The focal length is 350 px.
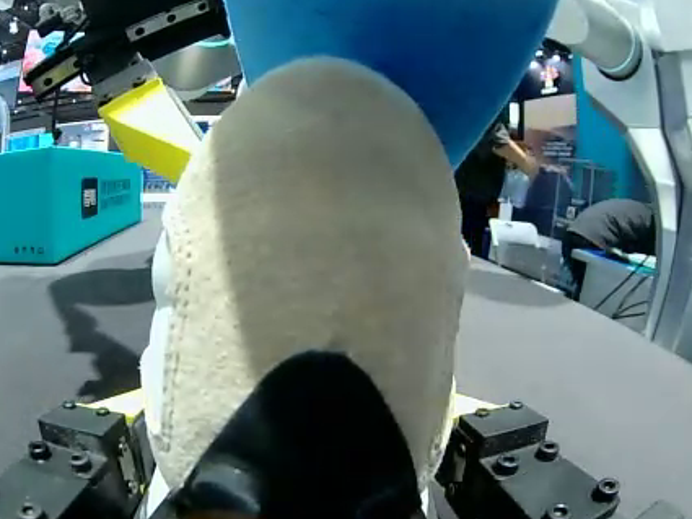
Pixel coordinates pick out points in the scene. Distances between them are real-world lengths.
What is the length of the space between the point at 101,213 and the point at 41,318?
0.30 m

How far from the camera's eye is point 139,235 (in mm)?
493

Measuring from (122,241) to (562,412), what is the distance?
54.6 centimetres

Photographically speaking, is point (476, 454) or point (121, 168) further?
point (121, 168)

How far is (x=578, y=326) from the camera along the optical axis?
0.910 feet

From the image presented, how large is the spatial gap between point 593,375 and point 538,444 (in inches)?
7.07

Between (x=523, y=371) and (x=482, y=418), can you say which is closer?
(x=482, y=418)

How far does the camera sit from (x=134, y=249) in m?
0.40

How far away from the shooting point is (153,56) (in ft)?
0.42

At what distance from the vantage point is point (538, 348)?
22.8cm

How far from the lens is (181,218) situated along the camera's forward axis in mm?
52

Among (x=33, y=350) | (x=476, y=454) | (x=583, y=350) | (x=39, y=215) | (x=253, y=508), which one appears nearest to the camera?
(x=253, y=508)

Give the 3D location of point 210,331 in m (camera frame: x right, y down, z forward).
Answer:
(-0.021, 0.011, 0.049)

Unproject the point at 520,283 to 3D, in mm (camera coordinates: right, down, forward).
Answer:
(234, 31, 419)

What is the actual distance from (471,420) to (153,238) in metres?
0.53

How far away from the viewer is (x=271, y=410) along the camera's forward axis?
0.05m

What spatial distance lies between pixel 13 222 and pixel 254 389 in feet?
1.42

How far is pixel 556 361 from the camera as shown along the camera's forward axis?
207mm

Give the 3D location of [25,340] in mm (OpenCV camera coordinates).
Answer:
(-205, 53, 145)

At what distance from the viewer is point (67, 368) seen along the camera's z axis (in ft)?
0.45

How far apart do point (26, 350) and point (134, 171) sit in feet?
1.68

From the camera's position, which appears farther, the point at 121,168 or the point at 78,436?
the point at 121,168

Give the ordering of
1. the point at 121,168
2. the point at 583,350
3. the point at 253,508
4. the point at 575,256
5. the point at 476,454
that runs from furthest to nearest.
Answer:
the point at 575,256 > the point at 121,168 > the point at 583,350 > the point at 476,454 > the point at 253,508
